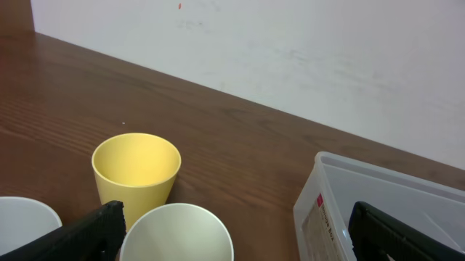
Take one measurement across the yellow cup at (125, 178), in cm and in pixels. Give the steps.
Physical span ≈ 8.3 cm
Endpoints: (100, 197), (172, 144)
Apparent span = sqrt((172 - 100)^2 + (197 - 144)^2) = 89 px
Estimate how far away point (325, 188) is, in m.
0.240
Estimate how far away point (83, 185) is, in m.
0.277
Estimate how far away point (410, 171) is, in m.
0.554
